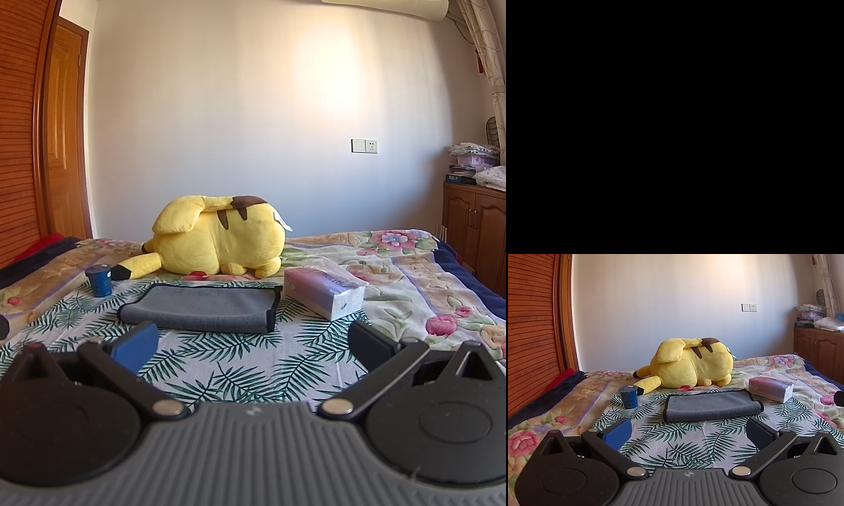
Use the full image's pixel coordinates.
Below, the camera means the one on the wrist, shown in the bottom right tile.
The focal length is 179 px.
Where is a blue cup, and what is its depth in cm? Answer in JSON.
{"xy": [628, 396], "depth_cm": 54.9}
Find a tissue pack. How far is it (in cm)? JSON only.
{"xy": [771, 389], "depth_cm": 56.0}
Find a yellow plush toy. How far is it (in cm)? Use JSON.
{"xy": [690, 365], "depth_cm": 76.7}
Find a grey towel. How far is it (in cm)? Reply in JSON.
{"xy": [712, 406], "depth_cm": 54.0}
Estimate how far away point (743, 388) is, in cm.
69.9
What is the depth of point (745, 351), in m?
1.817
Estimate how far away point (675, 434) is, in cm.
42.1
